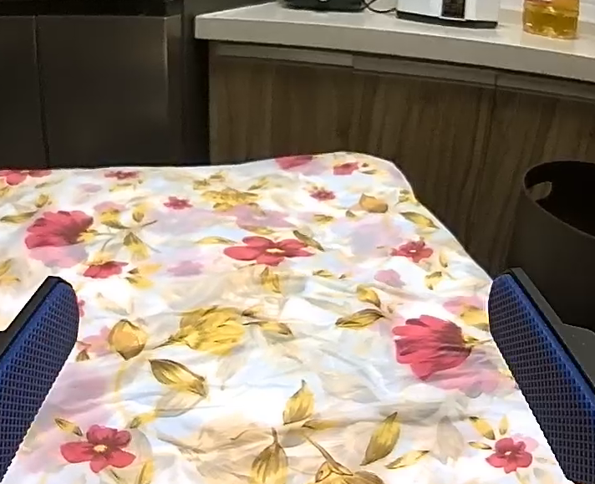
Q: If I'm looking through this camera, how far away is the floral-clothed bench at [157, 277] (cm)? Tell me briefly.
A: The floral-clothed bench at [157, 277] appears at a camera distance of 42.9 centimetres.
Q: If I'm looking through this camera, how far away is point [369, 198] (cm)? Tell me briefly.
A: Point [369, 198] appears at a camera distance of 62.2 centimetres.
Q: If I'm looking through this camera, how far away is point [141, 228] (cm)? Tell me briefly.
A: Point [141, 228] appears at a camera distance of 49.7 centimetres.
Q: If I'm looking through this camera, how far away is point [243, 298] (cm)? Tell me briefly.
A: Point [243, 298] appears at a camera distance of 41.3 centimetres.
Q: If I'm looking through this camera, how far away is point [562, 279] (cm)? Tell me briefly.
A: Point [562, 279] appears at a camera distance of 41.7 centimetres.
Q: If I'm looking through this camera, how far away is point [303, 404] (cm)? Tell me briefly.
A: Point [303, 404] appears at a camera distance of 32.7 centimetres.
